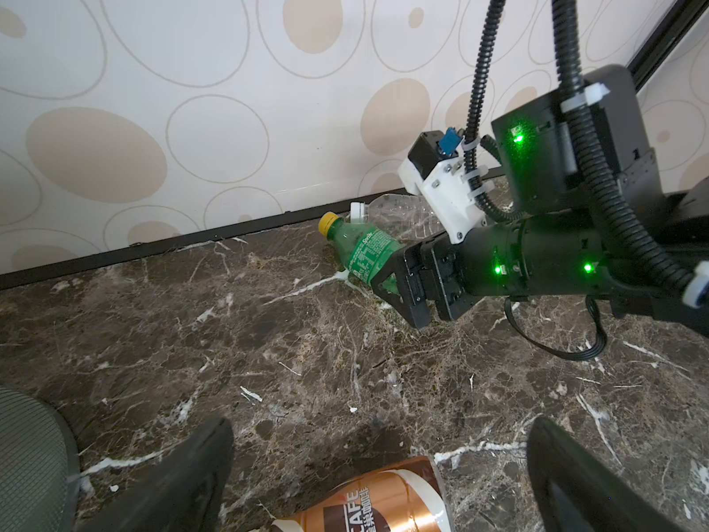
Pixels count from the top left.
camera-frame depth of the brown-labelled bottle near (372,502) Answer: 22.1 centimeters.
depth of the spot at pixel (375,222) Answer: 42.4 centimeters.
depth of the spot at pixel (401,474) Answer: 23.3 centimeters.
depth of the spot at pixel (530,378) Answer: 33.1 centimeters.
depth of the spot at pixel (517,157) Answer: 16.7 centimeters.
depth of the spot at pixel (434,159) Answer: 24.1 centimeters.
